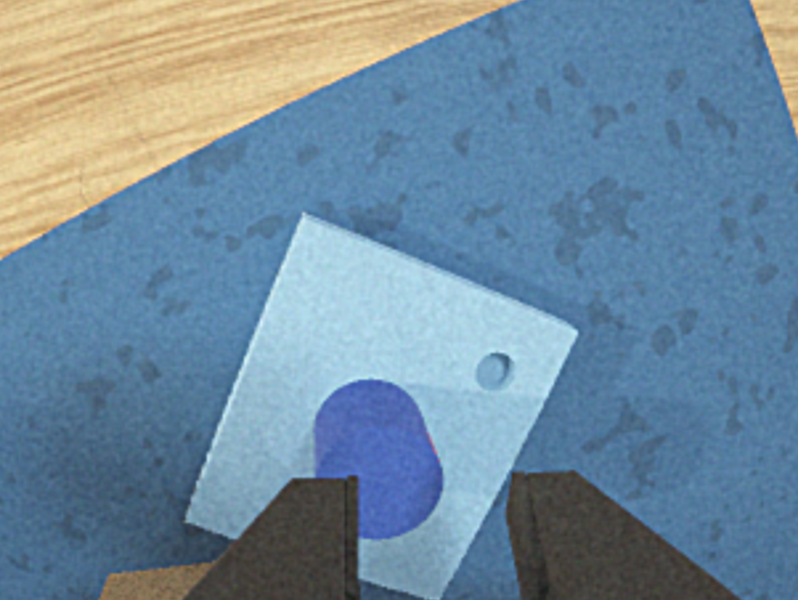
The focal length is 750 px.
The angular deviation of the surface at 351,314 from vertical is 90 degrees.
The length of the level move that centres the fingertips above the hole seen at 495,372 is 22 mm.
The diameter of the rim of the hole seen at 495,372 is 9 mm.
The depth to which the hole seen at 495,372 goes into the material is 6 mm.
